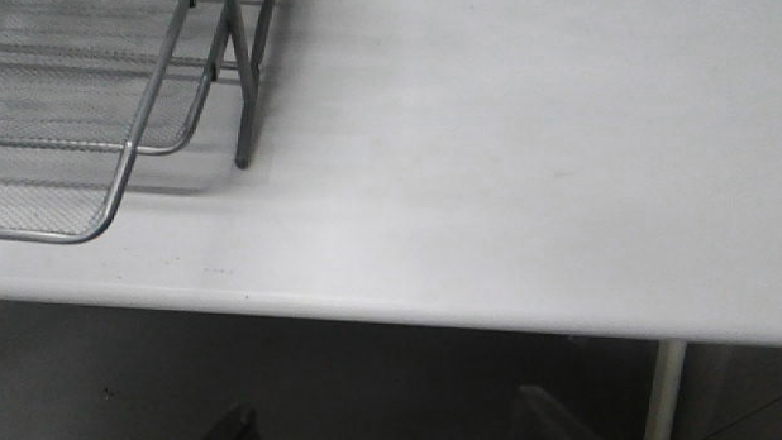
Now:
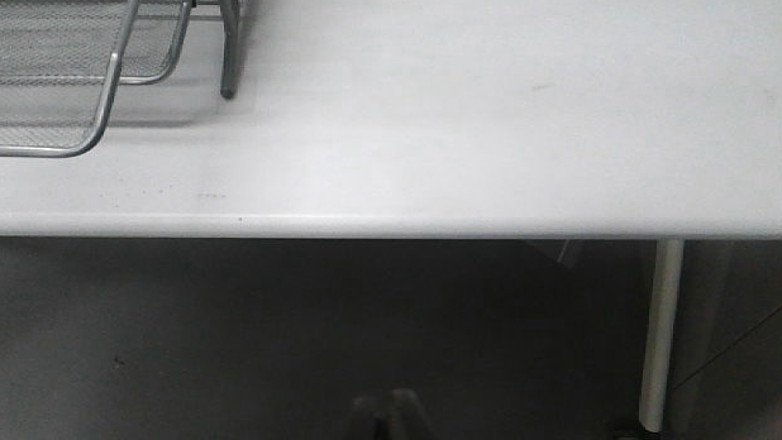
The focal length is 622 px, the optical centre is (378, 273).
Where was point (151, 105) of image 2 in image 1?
[163, 170]
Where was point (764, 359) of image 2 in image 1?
out of view
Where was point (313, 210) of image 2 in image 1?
[322, 293]
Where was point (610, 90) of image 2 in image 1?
[633, 182]
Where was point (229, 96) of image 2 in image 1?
[244, 166]
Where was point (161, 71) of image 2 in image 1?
[175, 142]
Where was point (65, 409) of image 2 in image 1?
[51, 439]
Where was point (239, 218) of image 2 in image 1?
[246, 296]
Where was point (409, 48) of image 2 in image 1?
[429, 125]
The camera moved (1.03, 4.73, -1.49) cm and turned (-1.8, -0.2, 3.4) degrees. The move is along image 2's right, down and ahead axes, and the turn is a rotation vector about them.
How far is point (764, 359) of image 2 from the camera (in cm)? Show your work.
In image 1: out of view, so can't triangulate
Depth ≈ 70.9 cm
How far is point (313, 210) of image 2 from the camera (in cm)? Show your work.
In image 1: (322, 293)
Lens distortion: small
Corrected for the turn = (322, 293) rotated by (1.8, 0.2, -3.4) degrees = (325, 277)
Shift in y = 277 − 210 = 67 px
Pixels from centre = 277 − 273 = 4 px
Depth = (focal length × move down − pixels from centre × move ahead) / shift = (622 × 4.73 − 4 × (-1.49)) / 67 = (2942.06 − (-5.96)) / 67 = 2948.02 / 67 = 44.0 cm
